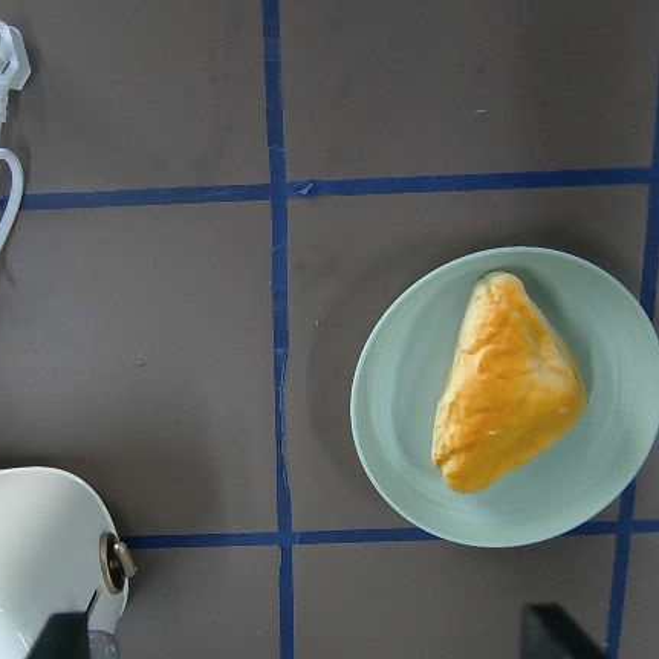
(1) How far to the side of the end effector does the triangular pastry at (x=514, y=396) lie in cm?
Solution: 14.5 right
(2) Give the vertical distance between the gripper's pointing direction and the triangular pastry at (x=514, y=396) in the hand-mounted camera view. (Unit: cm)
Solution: 1.6 up
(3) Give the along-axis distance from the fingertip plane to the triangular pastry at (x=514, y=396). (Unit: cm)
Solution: 26.2
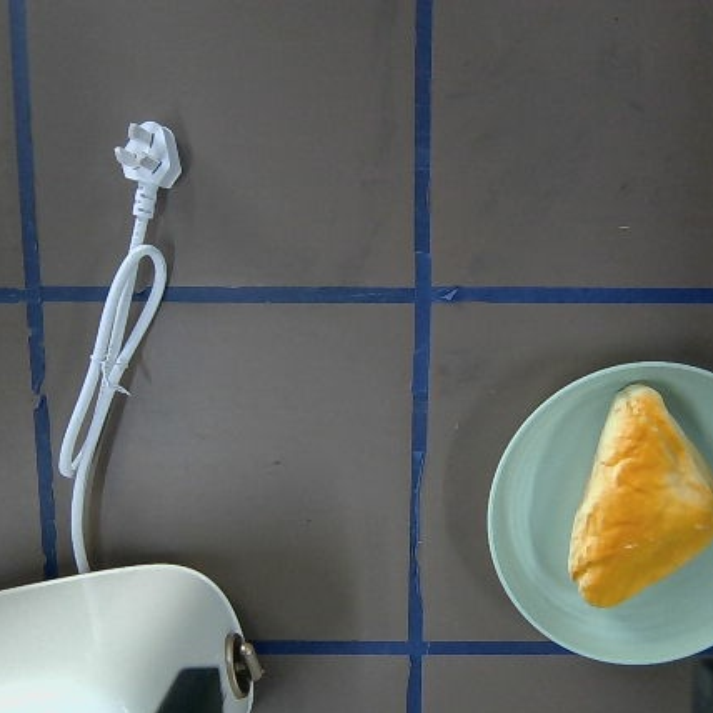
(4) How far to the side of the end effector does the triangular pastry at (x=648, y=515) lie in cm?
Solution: 13.8 right
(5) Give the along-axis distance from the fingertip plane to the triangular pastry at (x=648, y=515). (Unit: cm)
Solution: 29.5
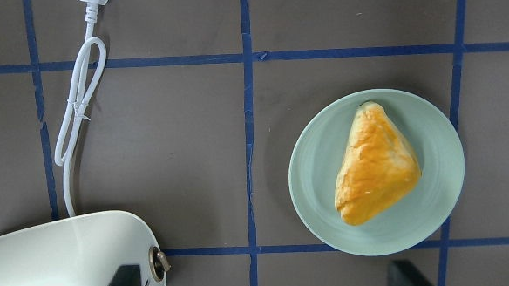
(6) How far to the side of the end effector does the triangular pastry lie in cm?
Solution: 14.5 right
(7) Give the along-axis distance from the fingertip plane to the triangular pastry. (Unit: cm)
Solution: 26.8
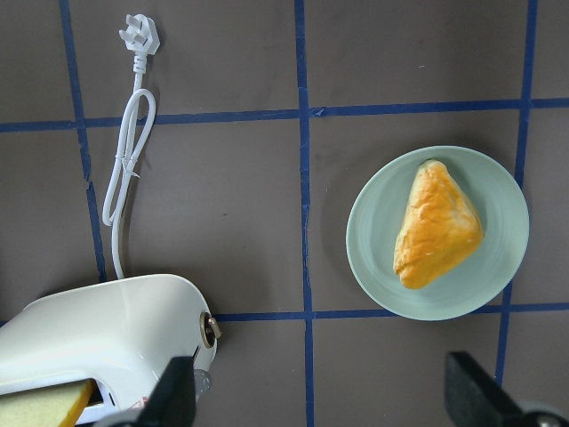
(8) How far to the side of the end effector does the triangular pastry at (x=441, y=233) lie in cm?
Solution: 14.5 right
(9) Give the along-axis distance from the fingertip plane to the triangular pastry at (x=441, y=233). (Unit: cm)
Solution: 26.2
